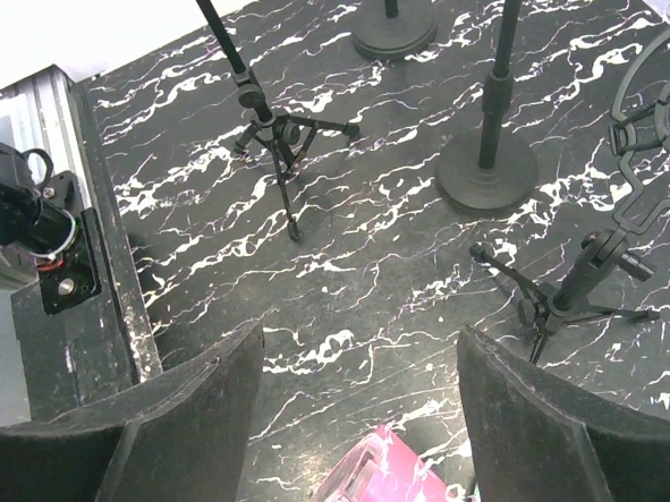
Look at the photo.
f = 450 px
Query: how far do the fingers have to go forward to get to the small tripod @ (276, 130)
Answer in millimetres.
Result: 314 mm
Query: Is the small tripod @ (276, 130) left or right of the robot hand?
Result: left
